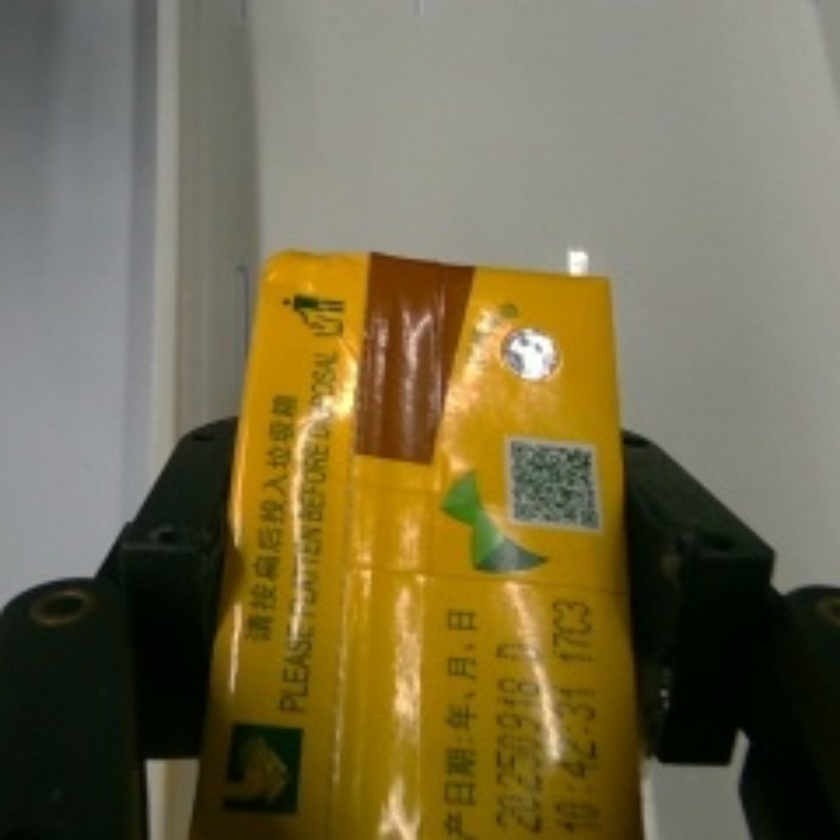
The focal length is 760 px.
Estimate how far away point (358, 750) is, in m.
0.07
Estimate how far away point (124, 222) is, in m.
0.21
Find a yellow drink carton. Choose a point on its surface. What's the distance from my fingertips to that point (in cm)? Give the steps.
Where the fingertips would meet: at (395, 464), depth ~ 11.2 cm
Yellow drink carton: at (421, 705), depth ~ 7.0 cm
Forward = object depth - fingertip depth = 7.0 - 11.2 = -4.2 cm
Right of the fingertips ~ -0.1 cm
Down from the fingertips ~ 2.0 cm
Straight-line distance = sqrt(forward**2 + right**2 + down**2) = sqrt((-4.2)**2 + (-0.1)**2 + 2.0**2) = 4.7 cm
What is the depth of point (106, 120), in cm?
22.0
